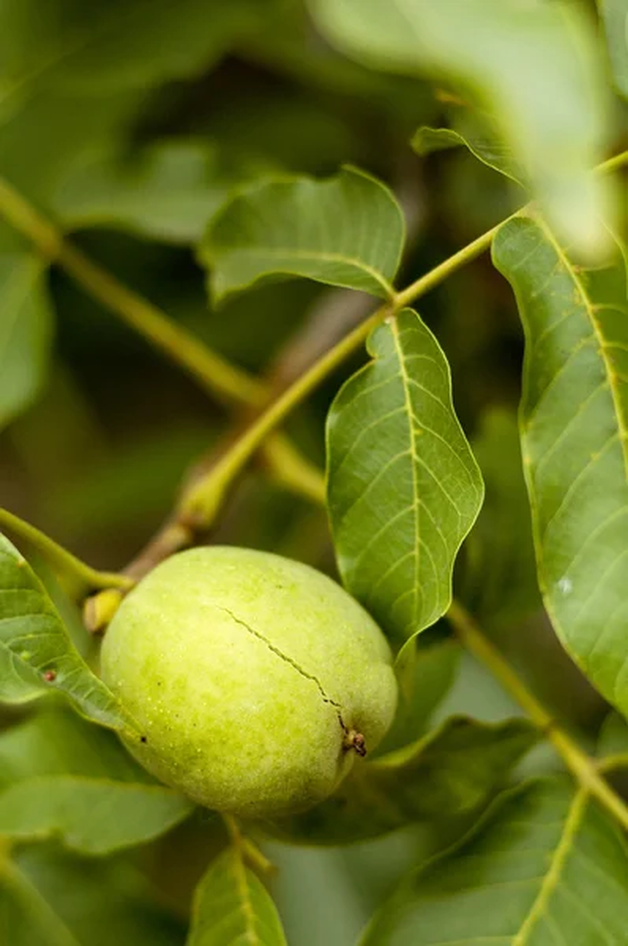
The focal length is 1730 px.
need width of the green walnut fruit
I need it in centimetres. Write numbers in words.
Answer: Four centimetres.
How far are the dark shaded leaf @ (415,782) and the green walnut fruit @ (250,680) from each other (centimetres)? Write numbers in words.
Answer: Five centimetres.
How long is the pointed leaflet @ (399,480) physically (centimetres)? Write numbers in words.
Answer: Six centimetres.
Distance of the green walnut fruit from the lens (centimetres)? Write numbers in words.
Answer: Twenty-eight centimetres.
